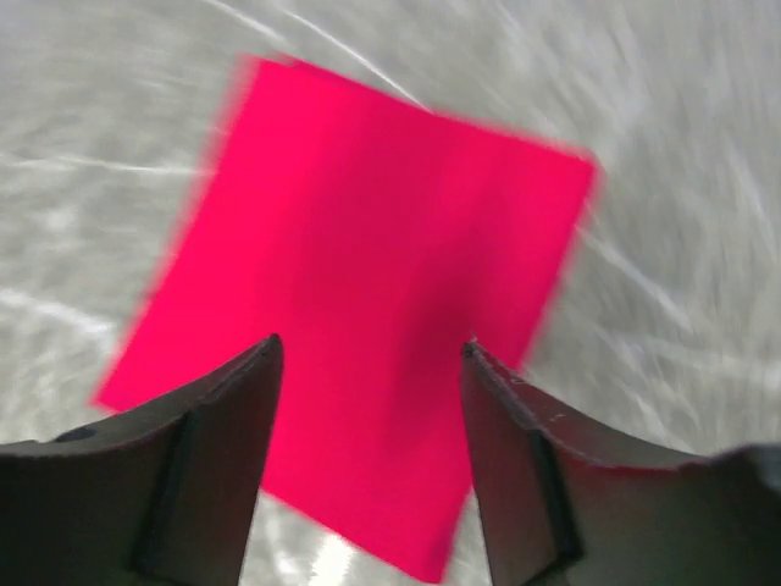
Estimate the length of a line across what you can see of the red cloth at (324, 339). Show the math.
Actual span ~ 23.7 cm
Opposite edges: (267, 491), (414, 106)
Apparent span = sqrt((414 - 267)**2 + (491 - 106)**2) = 412 px
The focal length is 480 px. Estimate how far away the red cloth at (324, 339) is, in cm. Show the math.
Depth = focal length * actual span / apparent span = 480 * 23.7 / 412 = 27.6 cm
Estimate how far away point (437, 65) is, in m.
0.31
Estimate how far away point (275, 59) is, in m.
0.33
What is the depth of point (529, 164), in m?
0.26
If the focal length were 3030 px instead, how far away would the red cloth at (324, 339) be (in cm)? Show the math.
Depth = focal length * actual span / apparent span = 3030 * 23.7 / 412 = 174.3 cm
